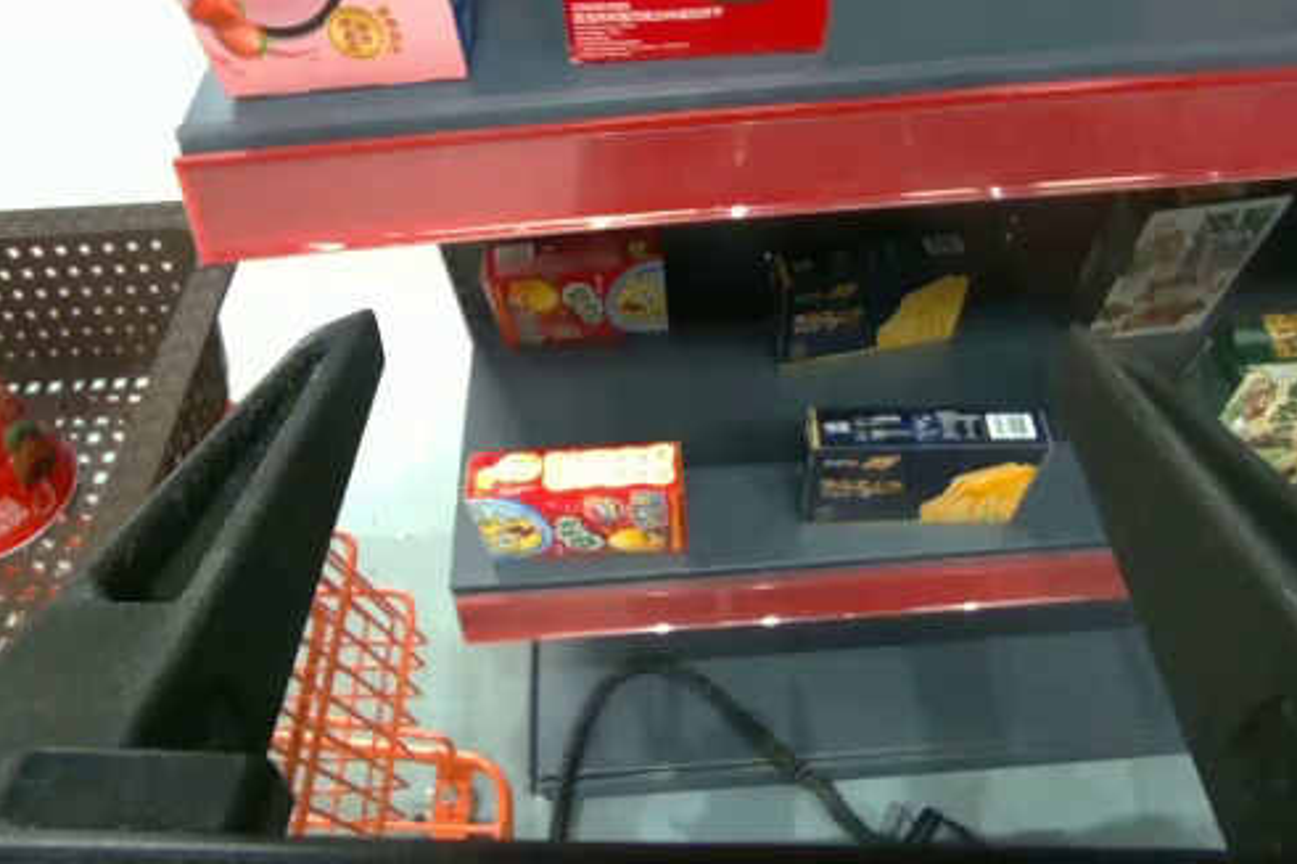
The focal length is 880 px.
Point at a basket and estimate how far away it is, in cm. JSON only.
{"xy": [70, 291], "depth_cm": 37.5}
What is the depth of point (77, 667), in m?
0.07
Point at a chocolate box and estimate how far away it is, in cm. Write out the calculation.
Location: (931, 466)
Edge pixels: (806, 465), (1039, 465)
Size in pixels = 1039 - 806 = 233 px
Actual size ~ 15.7 cm
Distance = focal length * actual size / size in pixels = 880 * 15.7 / 233 = 59.3 cm
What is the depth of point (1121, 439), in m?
0.11
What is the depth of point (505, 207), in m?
0.31
